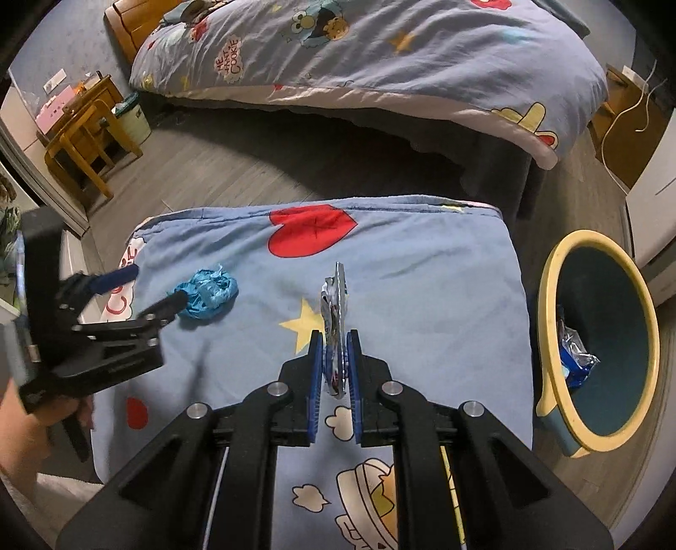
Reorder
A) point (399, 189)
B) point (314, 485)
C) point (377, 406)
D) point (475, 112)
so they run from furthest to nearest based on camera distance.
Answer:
point (399, 189), point (475, 112), point (314, 485), point (377, 406)

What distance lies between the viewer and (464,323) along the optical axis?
0.687 ft

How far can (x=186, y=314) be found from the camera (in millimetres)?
232

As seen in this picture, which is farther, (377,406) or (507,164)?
(507,164)

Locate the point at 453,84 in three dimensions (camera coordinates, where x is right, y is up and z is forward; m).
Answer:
(0.144, 0.233, 0.226)

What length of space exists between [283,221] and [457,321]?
19.9 cm

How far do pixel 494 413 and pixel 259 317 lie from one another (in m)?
0.233

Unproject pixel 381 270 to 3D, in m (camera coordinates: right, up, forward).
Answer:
(0.045, 0.006, 0.243)

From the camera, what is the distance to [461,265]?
231mm

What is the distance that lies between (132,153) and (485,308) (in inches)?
63.84

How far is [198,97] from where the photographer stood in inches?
27.82

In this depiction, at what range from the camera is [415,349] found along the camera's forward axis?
0.208 meters

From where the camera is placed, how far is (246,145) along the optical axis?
0.751 metres

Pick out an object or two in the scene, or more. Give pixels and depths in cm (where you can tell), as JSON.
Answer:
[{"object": "bed", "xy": [380, 63], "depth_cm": 30.9}, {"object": "blue cartoon-print cover", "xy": [422, 270], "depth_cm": 23.7}, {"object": "blue-and-silver packet", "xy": [574, 355]}, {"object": "thin foil wrapper", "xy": [334, 305]}, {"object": "wad", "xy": [207, 291], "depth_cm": 23.0}]

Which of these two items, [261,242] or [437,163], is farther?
[437,163]

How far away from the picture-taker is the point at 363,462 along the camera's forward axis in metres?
0.172

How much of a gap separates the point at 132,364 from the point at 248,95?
71.5 centimetres

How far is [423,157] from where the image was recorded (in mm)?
626
